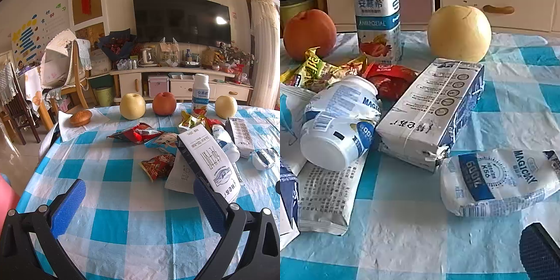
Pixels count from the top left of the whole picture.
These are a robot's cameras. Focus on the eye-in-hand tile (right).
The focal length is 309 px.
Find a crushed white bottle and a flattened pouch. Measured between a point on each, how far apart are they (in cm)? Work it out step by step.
Crushed white bottle: pixel (339, 125), depth ≈ 22.5 cm
Flattened pouch: pixel (501, 182), depth ≈ 20.6 cm
Offset across the image ≈ 12.3 cm
Depth offset = 22.5 - 20.6 = 1.9 cm
Straight-line distance = √(offset across the image² + depth offset²) = √(12.3² + 1.9²) = 12.4 cm
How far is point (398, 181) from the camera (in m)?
0.245
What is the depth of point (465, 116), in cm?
28.6
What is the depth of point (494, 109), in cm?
30.6
